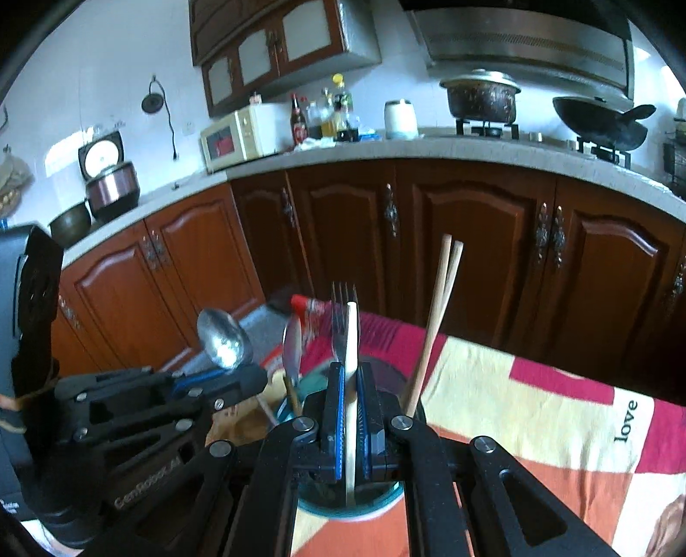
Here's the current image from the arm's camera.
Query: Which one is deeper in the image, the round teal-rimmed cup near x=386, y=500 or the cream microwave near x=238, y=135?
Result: The cream microwave
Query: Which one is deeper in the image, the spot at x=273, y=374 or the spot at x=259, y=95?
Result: The spot at x=259, y=95
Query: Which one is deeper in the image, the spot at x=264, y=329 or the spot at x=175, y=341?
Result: The spot at x=264, y=329
